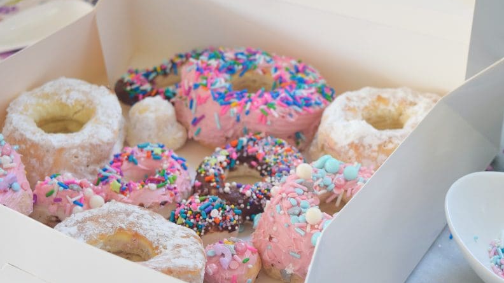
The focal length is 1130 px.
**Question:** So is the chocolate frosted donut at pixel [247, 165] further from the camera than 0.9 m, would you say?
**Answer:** No.

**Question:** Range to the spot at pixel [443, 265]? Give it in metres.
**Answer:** 0.599 m.

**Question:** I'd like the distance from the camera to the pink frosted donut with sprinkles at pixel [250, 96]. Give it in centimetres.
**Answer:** 67.9 cm.

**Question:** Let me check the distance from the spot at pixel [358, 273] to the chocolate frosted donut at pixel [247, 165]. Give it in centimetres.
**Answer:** 13.0 cm.

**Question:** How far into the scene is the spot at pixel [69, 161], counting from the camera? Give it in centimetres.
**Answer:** 63.4 cm.

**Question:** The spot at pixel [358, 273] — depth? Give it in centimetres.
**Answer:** 54.0 cm.

